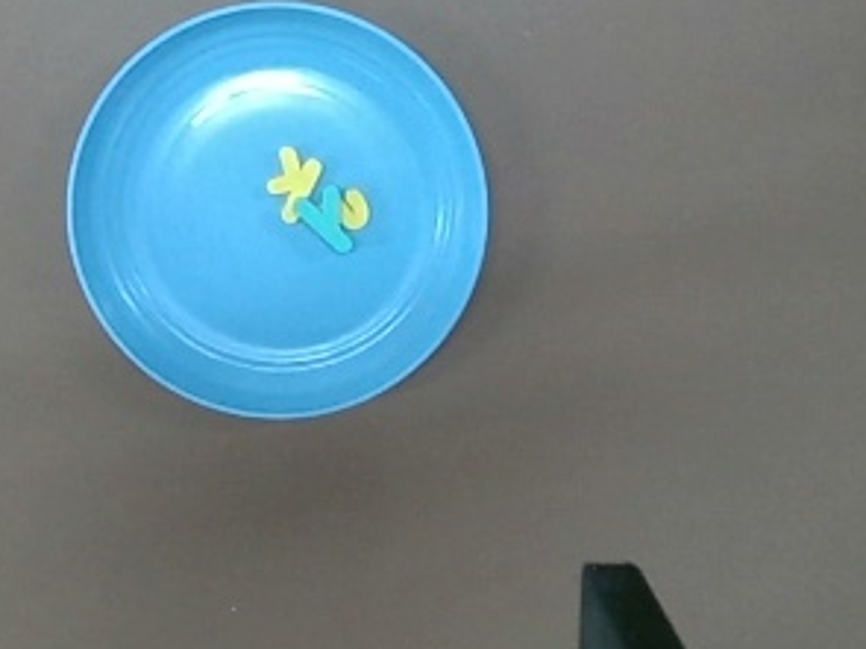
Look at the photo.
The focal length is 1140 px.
Question: I'd like to know the width of the blue plate.
[a] 7.8 inches
[b] 4.0 inches
Answer: a

